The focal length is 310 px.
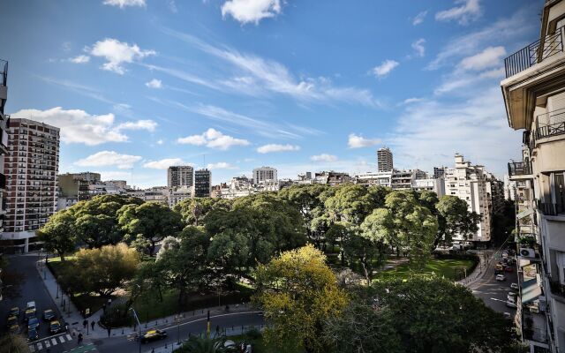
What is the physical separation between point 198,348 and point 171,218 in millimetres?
38855

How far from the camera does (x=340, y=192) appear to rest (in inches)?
2116

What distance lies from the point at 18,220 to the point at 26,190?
6.79 metres

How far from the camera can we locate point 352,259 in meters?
38.0

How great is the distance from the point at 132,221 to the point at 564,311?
54355 mm

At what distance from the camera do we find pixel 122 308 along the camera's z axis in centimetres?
3344

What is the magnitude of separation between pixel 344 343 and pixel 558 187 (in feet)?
39.8

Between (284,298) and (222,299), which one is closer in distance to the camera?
(284,298)

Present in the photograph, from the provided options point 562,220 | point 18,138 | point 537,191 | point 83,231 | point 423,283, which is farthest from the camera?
point 18,138

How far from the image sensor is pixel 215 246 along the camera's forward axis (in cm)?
3281

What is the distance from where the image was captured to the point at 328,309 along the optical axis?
69.6ft

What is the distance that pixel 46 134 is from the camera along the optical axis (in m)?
74.5

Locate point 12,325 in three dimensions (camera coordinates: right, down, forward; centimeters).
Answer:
(-2719, 1500, 3106)

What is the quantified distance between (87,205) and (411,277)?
61105mm

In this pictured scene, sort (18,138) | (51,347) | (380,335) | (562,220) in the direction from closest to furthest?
(562,220), (380,335), (51,347), (18,138)

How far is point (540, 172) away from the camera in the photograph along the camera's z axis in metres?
9.28

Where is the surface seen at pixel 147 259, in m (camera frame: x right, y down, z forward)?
(-22.77, 13.96, 52.12)

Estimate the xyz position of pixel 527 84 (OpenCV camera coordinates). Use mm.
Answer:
(6857, -2582, 8625)

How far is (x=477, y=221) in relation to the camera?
206ft

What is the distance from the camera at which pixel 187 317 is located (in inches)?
1297

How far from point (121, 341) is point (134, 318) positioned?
15.1ft

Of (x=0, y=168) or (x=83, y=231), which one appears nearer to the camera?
(x=0, y=168)

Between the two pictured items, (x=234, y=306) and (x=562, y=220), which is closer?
(x=562, y=220)
